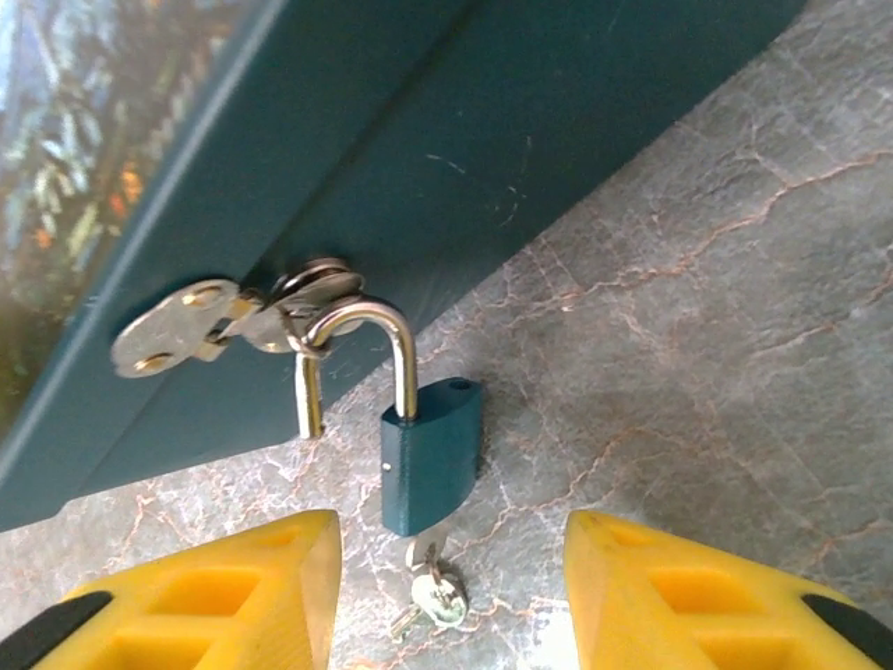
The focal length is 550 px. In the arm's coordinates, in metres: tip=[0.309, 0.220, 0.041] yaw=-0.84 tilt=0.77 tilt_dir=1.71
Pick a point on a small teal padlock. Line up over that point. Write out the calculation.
Small teal padlock: at (430, 454)
Where the gripper would land: (531, 493)
Gap right in the picture ≈ -0.012 m
Gap up in the picture ≈ 0.011 m
Picture right, in the arm's axes = (cos(yaw), sin(yaw)) = (cos(-0.84), sin(-0.84)) = (0.667, -0.745)
Picture up, in the arm's axes = (-sin(yaw), cos(yaw)) = (0.745, 0.667)
Move = gap right × picture right + gap up × picture up = -0.012 × (0.667, -0.745) + 0.011 × (0.745, 0.667) = (0.000, 0.016) m
New position = tip + move = (0.309, 0.220) + (0.000, 0.016) = (0.309, 0.236) m
Length of the move = √(0.000² + 0.016²) = 0.016 m
Already lined up (within 0.02 m)? 0.016 < 0.02, so yes
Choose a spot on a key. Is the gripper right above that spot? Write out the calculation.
Key: at (436, 593)
Where the gripper would land: (531, 493)
Gap right in the picture ≈ -0.026 m
Gap up in the picture ≈ -0.030 m
Picture right, in the arm's axes = (cos(yaw), sin(yaw)) = (cos(-0.84), sin(-0.84)) = (0.667, -0.745)
Picture up, in the arm's axes = (-sin(yaw), cos(yaw)) = (0.745, 0.667)
Move = gap right × picture right + gap up × picture up = -0.026 × (0.667, -0.745) + (-0.030) × (0.745, 0.667) = (-0.040, -0.001) m
New position = tip + move = (0.309, 0.220) + (-0.040, -0.001) = (0.269, 0.219) m
Length of the move = √((-0.040)² + (-0.001)²) = 0.040 m
Lined up (within 0.02 m)? 0.040 ≥ 0.02, so no
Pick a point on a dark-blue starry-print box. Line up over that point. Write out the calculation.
Dark-blue starry-print box: at (419, 168)
Where the gripper would land: (531, 493)
Gap right in the picture ≈ 0.009 m, after correcting for the viewing angle (in raw pixels, the point is left of the landing spot)
Gap up in the picture ≈ 0.058 m
Picture right, in the arm's axes = (cos(yaw), sin(yaw)) = (cos(-0.84), sin(-0.84)) = (0.667, -0.745)
Picture up, in the arm's axes = (-sin(yaw), cos(yaw)) = (0.745, 0.667)
Move = gap right × picture right + gap up × picture up = 0.009 × (0.667, -0.745) + 0.058 × (0.745, 0.667) = (0.049, 0.032) m
New position = tip + move = (0.309, 0.220) + (0.049, 0.032) = (0.358, 0.252) m
Length of the move = √(0.049² + 0.032²) = 0.059 m
Already lined up (within 0.02 m)? 0.059 ≥ 0.02, so no
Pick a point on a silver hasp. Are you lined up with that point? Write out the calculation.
Silver hasp: at (209, 324)
Where the gripper would land: (531, 493)
Gap right in the picture ≈ -0.013 m
Gap up in the picture ≈ 0.037 m
Picture right, in the arm's axes = (cos(yaw), sin(yaw)) = (cos(-0.84), sin(-0.84)) = (0.667, -0.745)
Picture up, in the arm's axes = (-sin(yaw), cos(yaw)) = (0.745, 0.667)
Move = gap right × picture right + gap up × picture up = -0.013 × (0.667, -0.745) + 0.037 × (0.745, 0.667) = (0.019, 0.034) m
New position = tip + move = (0.309, 0.220) + (0.019, 0.034) = (0.328, 0.254) m
Length of the move = √(0.019² + 0.034²) = 0.039 m
Lined up (within 0.02 m)? 0.039 ≥ 0.02, so no
